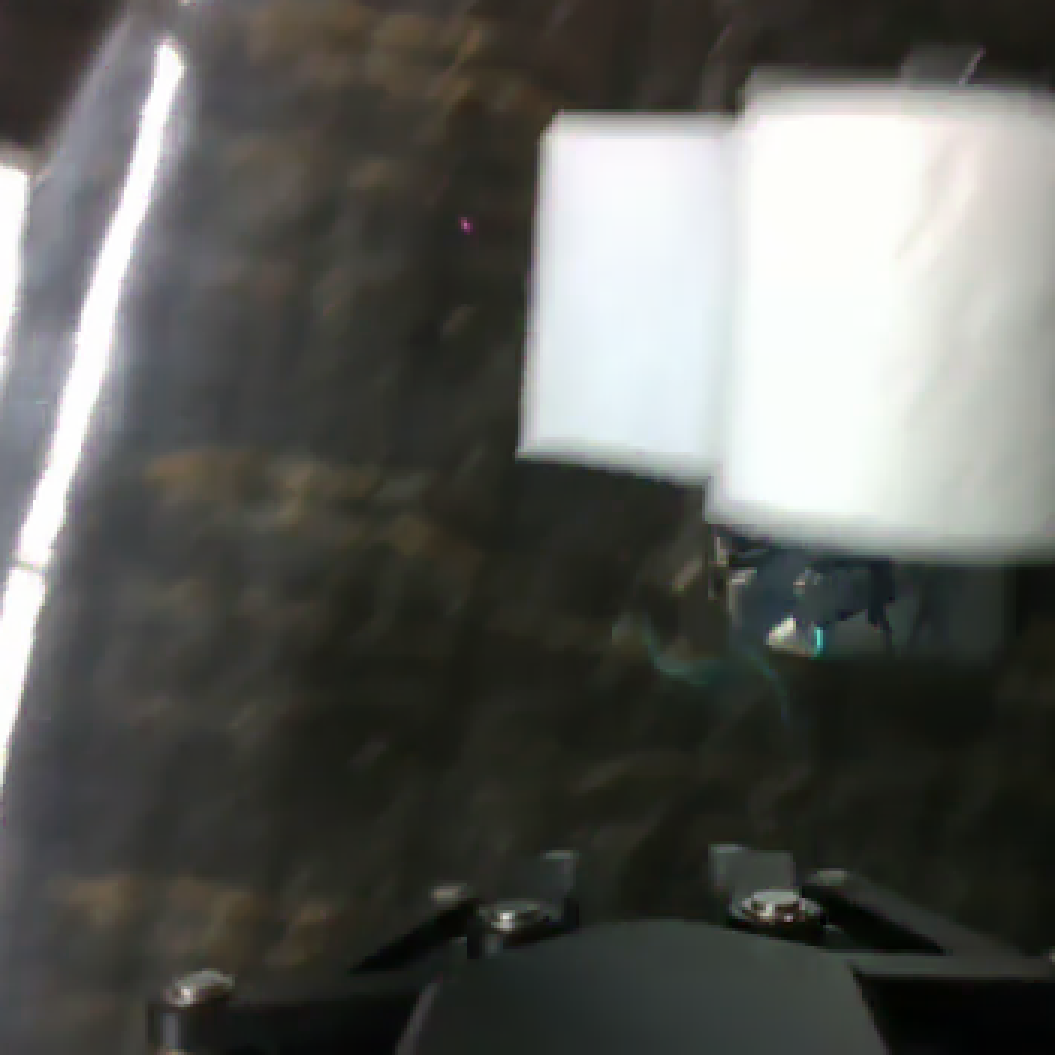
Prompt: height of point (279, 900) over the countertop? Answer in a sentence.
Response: It's 0.0 cm up.

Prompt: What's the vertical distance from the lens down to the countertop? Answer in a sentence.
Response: It's 43.2 cm up.

